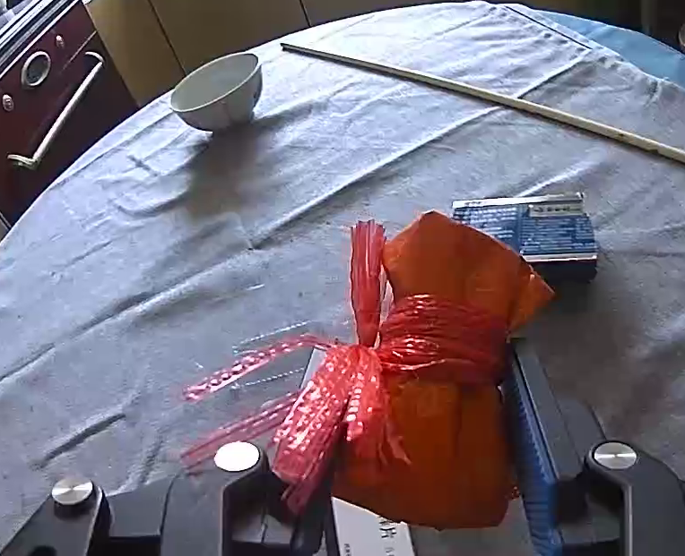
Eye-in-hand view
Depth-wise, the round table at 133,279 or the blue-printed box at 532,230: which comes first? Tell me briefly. The blue-printed box, I think.
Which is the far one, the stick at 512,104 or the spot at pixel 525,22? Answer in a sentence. The spot at pixel 525,22 is the farther one.
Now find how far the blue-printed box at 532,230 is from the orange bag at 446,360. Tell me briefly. Estimated: 0.239 m.
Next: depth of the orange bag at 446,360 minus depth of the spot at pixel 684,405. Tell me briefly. Estimated -0.150 m.
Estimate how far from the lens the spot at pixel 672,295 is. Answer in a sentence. It's about 0.295 m away.
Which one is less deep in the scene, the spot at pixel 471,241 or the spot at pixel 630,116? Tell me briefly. Going with the spot at pixel 471,241.
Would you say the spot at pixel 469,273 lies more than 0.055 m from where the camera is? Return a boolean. true
